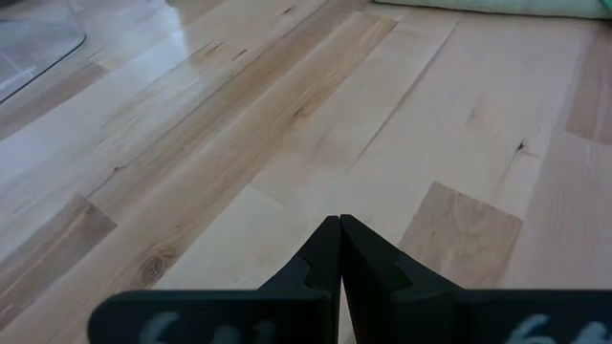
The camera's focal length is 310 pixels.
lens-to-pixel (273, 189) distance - 0.173 metres
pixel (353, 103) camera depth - 0.211 metres
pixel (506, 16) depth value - 0.263 metres
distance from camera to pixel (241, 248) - 0.153 metres
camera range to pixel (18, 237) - 0.166 metres
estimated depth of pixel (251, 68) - 0.244 metres
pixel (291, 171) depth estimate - 0.180 metres
